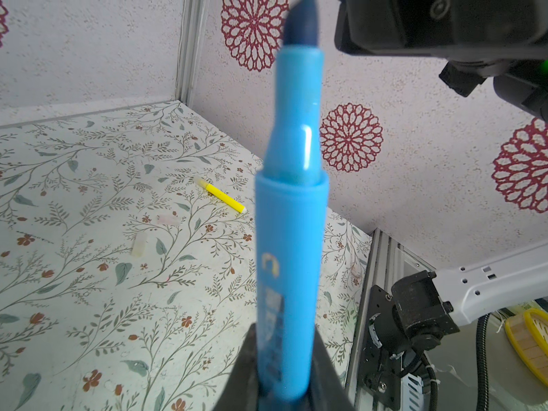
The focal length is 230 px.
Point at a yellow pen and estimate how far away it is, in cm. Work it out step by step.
Location: (207, 186)
Opposite edges: (197, 179), (243, 210)
Span in the image = sqrt((243 - 197)^2 + (210 - 179)^2) = 55 px
Real span: about 12.4 cm
Depth = focal length * real span / span in the image = 230 * 12.4 / 55 = 51.9 cm
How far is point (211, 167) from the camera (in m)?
0.565
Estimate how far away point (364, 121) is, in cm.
57.4
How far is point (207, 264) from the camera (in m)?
0.391
